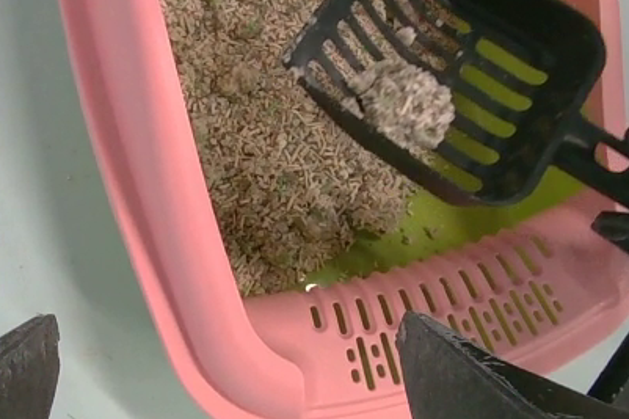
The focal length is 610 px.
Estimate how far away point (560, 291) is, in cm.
31.7
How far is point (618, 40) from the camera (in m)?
0.31
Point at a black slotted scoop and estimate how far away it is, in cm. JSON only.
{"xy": [424, 2], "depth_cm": 27.6}
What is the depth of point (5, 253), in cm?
36.1
